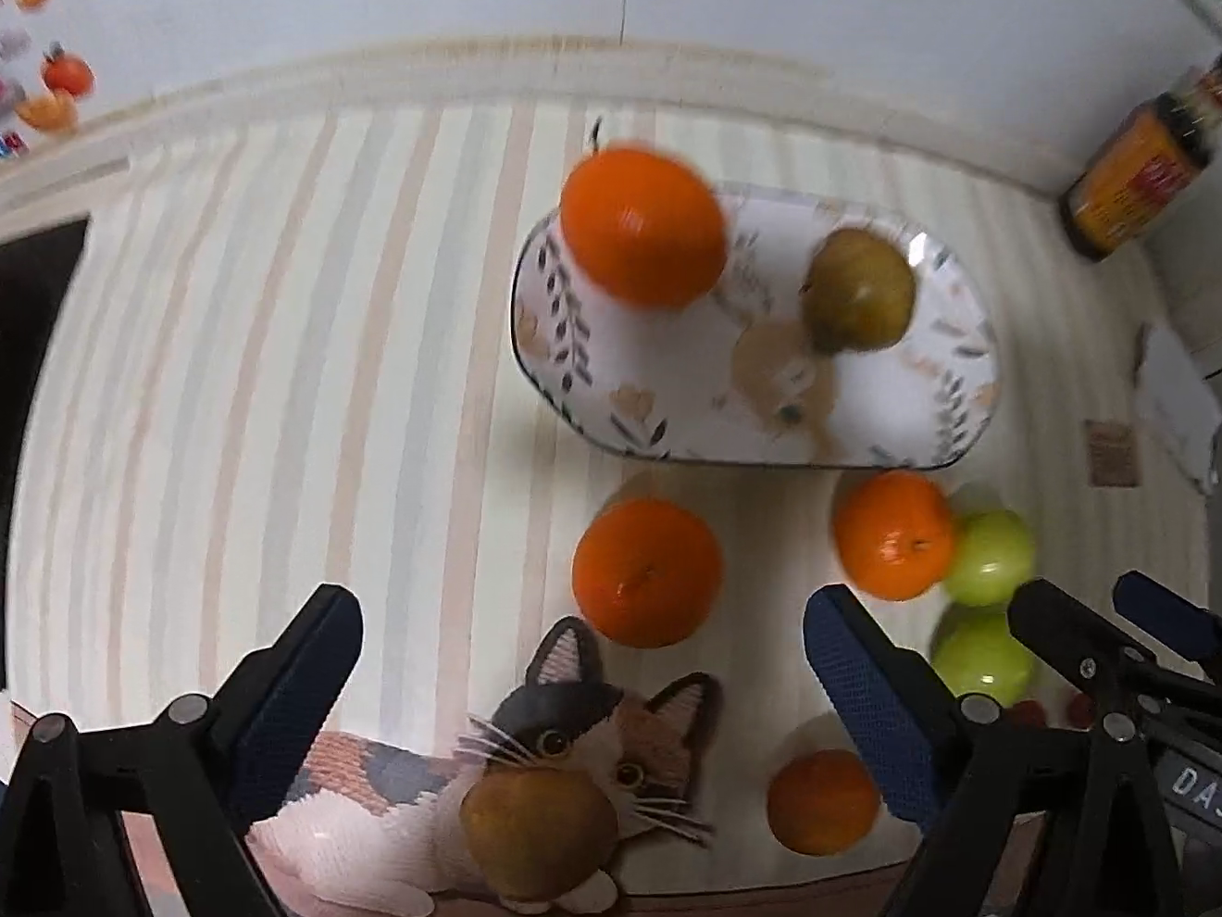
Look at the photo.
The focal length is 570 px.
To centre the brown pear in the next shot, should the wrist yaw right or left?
right
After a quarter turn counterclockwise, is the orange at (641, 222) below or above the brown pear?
below
